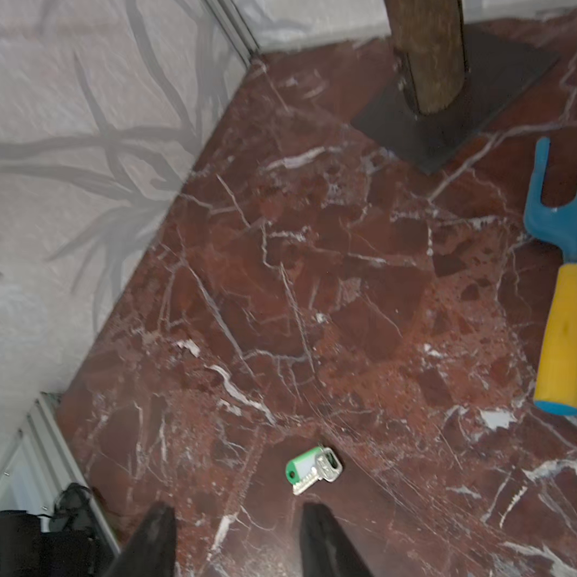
The forward distance from the fingertips along the gripper's axis to the matt yellow handle seen at column 566, row 339 is 0.157 meters.
In the photo, the matt yellow handle seen at column 566, row 339 is found to the right of the gripper.
